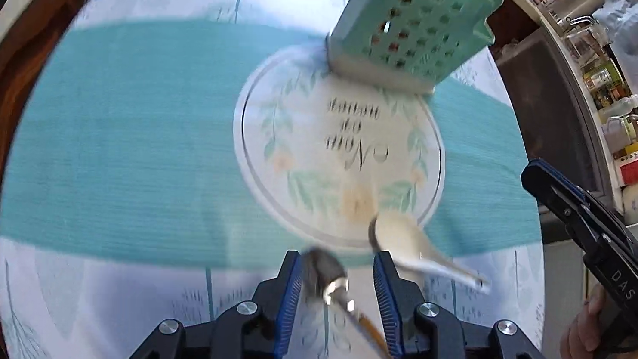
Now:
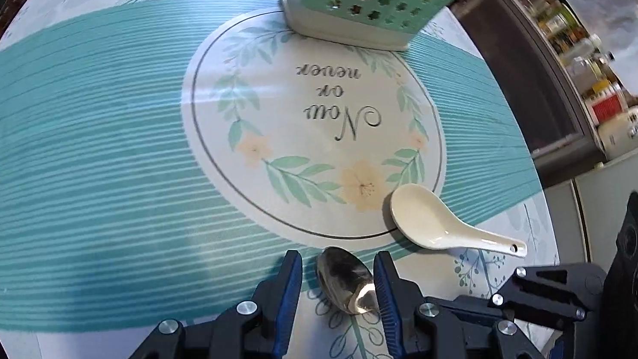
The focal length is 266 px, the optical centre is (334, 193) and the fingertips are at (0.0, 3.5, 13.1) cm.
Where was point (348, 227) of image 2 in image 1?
[339, 233]
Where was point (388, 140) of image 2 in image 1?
[389, 172]
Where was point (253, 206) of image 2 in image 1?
[271, 205]
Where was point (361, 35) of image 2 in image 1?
[388, 79]
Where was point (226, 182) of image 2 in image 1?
[255, 184]
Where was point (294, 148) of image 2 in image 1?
[311, 167]
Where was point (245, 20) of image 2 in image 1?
[294, 54]
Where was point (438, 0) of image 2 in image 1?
[460, 55]
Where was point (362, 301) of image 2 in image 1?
[334, 292]
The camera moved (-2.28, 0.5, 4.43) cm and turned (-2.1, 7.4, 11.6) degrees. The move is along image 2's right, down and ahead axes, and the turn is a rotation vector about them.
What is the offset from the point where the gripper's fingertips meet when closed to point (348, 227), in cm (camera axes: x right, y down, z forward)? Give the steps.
In image 1: (339, 233)
Lens distortion: small
Without the rotation = (339, 233) rotated by (2.1, -7.4, -11.6) degrees = (312, 225)
Disparity in x = 312 - 348 = -36 px
Pixels from centre = 312 - 334 = -22 px
Depth = (focal length * move right - pixels from centre * move ahead) / disparity = (266 * (-2.28) - (-22) * 4.43) / (-36) = (-606.48 - (-97.46)) / (-36) = -509.02 / (-36) = 14.1 cm
Right of the camera = (x - centre x) * depth / focal length = (348 - 334) * 14.1 / 266 = 0.7 cm
Down from the camera = (y - centre y) * depth / focal length = (227 - 193) * 14.1 / 266 = 1.8 cm
From the fingertips = (right, down, depth) - fingertips = (0.7, 1.8, 14.1) - (0.0, 3.5, 13.1) = (0.7, -1.7, 1.0) cm
Would closing now pinch that exact spot? maybe
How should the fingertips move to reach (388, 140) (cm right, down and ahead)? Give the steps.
In image 1: (389, 172)
Lens distortion: small
Without the rotation = (389, 172) rotated by (2.1, -7.4, -11.6) degrees = (348, 156)
Disparity in x = 348 - 388 = -40 px
Pixels from centre = 348 - 334 = 14 px
Depth = (focal length * move right - pixels from centre * move ahead) / disparity = (266 * (-2.28) - 14 * 4.43) / (-40) = (-606.48 - 62.02) / (-40) = -668.5 / (-40) = 16.7 cm
Right of the camera = (x - centre x) * depth / focal length = (388 - 334) * 16.7 / 266 = 3.4 cm
Down from the camera = (y - centre y) * depth / focal length = (140 - 193) * 16.7 / 266 = -3.3 cm
From the fingertips = (right, down, depth) - fingertips = (3.4, -3.3, 16.7) - (0.0, 3.5, 13.1) = (3.4, -6.8, 3.6) cm
Would closing now pinch that exact spot? no
